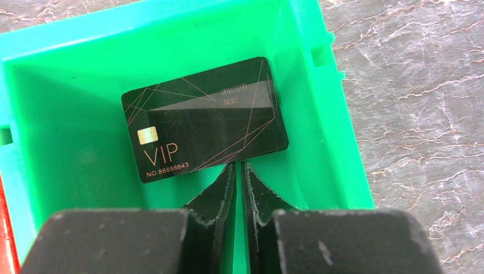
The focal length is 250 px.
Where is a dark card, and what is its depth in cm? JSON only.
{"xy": [204, 117], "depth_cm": 13.9}
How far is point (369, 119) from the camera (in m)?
0.159
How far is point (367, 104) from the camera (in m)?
0.160
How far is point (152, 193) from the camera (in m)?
0.159
